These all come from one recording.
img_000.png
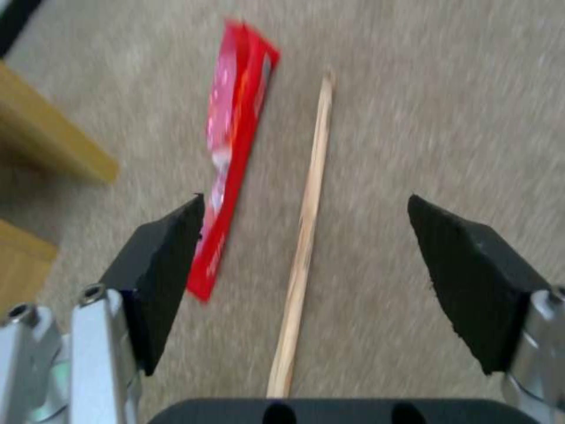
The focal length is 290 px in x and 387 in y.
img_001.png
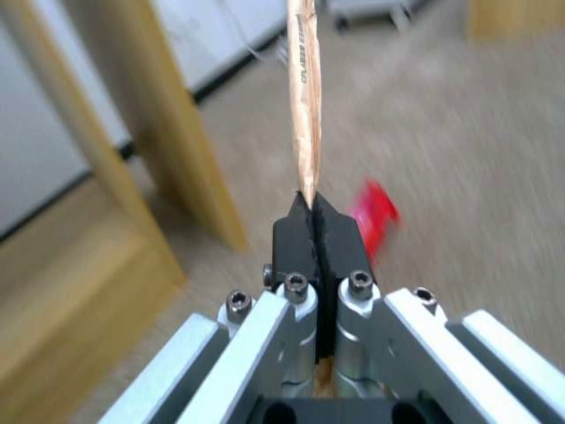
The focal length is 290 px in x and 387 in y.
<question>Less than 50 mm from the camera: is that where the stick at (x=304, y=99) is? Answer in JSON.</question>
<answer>{"answer": false}</answer>
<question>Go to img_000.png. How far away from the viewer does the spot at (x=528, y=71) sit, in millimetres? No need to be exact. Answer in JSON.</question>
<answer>{"answer_mm": 224}</answer>
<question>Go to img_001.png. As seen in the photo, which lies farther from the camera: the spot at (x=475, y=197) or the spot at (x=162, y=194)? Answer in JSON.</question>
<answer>{"answer": "spot at (x=162, y=194)"}</answer>
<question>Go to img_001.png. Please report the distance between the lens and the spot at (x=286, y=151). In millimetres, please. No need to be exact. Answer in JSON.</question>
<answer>{"answer_mm": 666}</answer>
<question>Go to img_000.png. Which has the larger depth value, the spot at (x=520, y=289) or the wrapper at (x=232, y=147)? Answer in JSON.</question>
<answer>{"answer": "wrapper at (x=232, y=147)"}</answer>
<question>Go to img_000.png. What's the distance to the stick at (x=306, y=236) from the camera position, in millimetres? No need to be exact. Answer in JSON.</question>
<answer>{"answer_mm": 239}</answer>
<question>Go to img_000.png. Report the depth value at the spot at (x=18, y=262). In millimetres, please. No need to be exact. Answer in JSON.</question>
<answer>{"answer_mm": 327}</answer>
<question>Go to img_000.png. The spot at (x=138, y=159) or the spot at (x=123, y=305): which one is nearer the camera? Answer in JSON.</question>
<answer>{"answer": "spot at (x=123, y=305)"}</answer>
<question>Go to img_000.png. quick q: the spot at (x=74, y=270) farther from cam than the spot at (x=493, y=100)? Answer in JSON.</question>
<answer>{"answer": true}</answer>
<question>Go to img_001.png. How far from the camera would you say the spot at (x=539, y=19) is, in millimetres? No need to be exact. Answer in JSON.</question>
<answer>{"answer_mm": 610}</answer>
